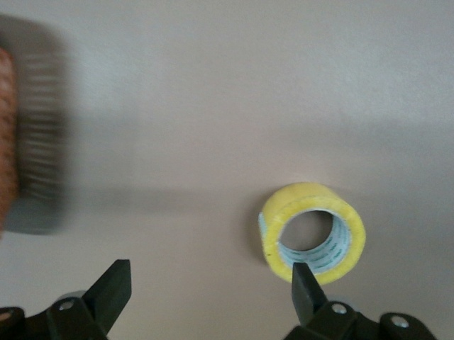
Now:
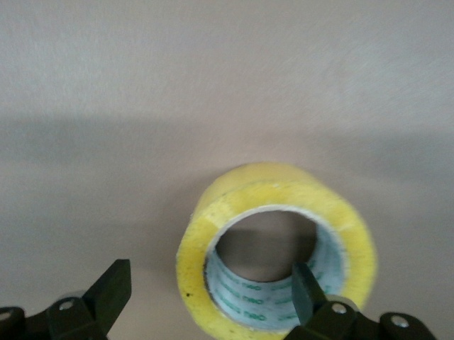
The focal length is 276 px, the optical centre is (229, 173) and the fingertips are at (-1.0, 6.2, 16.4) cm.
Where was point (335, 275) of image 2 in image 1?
[344, 243]
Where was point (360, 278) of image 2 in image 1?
[357, 243]
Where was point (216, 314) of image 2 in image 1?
[283, 265]
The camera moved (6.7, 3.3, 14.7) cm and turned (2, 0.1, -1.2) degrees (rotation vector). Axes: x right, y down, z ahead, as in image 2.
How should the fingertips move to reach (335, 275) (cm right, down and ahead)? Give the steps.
Same point in image 1: (344, 243)
Lens distortion: small
Corrected for the turn = (344, 243) rotated by (-2, -0.1, 1.2) degrees = (343, 256)
Disparity in y = 256 − 275 = -19 px
Pixels from centre = 256 − 173 = 83 px
Depth = (focal length × move down − pixels from centre × move ahead) / disparity = (276 × 3.3 − 83 × 14.7) / (-19) = (910.8 − 1220.1) / (-19) = -309.3 / (-19) = 16.3 cm
Right of the camera ≈ 6.4 cm
Down from the camera ≈ 6.1 cm
From the fingertips = (right, down, depth) − fingertips = (6.4, 6.1, 16.3) − (-1.0, 6.2, 16.4) = (7.4, -0.1, -0.1) cm
Is that point where the fingertips would close? no
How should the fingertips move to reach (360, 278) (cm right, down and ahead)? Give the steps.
Same point in image 1: (357, 243)
Lens distortion: small
Corrected for the turn = (357, 243) rotated by (-2, -0.1, 1.2) degrees = (356, 256)
Disparity in y = 256 − 278 = -22 px
Pixels from centre = 256 − 173 = 83 px
Depth = (focal length × move down − pixels from centre × move ahead) / disparity = (276 × 3.3 − 83 × 14.7) / (-22) = (910.8 − 1220.1) / (-22) = -309.3 / (-22) = 14.1 cm
Right of the camera = (x − centre x) × depth / focal length = (360 − 229) × 14.1 / 276 = 6.7 cm
Down from the camera = (y − centre y) × depth / focal length = (278 − 173) × 14.1 / 276 = 5.4 cm
From the fingertips = (right, down, depth) − fingertips = (6.7, 5.4, 14.1) − (-1.0, 6.2, 16.4) = (7.7, -0.8, -2.3) cm
Is that point where the fingertips would close? no
